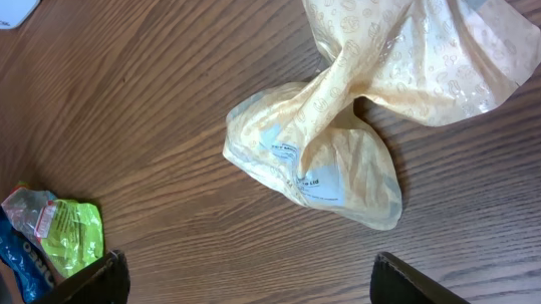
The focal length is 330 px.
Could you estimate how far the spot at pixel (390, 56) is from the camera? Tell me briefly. The spot at pixel (390, 56) sits 17.4 cm from the camera.
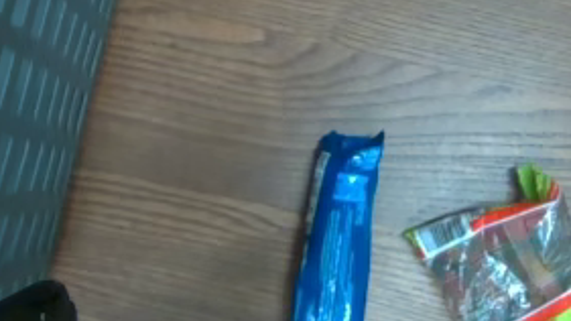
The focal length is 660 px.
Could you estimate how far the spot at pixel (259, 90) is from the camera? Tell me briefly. The spot at pixel (259, 90) sits 48.8 cm from the camera.
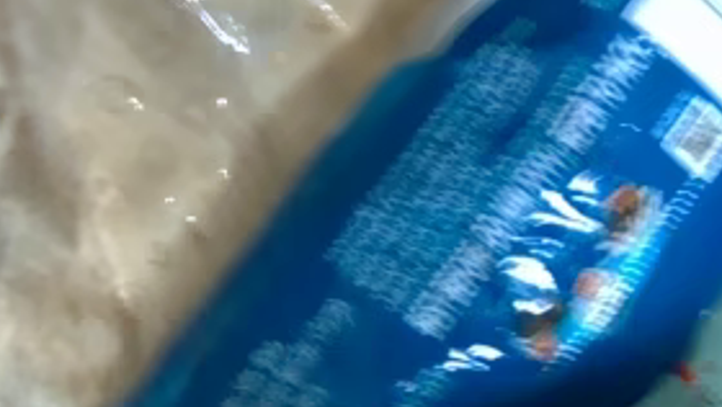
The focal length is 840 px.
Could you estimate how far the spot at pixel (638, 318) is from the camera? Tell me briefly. The spot at pixel (638, 318) sits 7.8 cm from the camera.
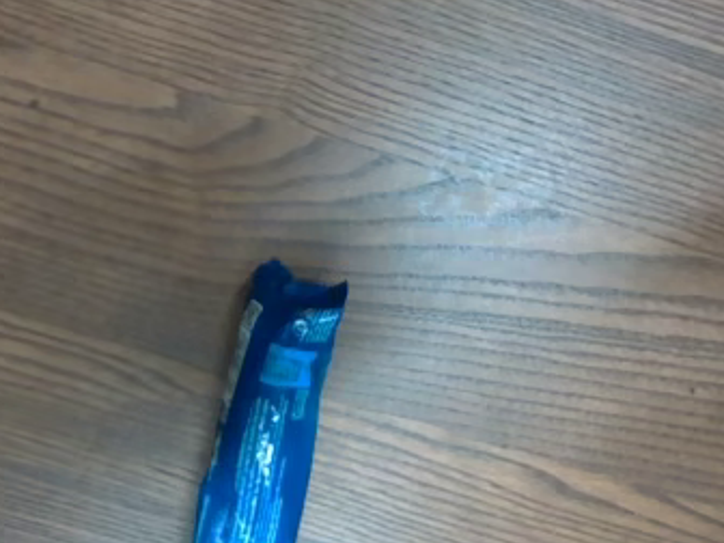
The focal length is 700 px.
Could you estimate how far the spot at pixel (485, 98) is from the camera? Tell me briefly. The spot at pixel (485, 98) sits 33.2 cm from the camera.
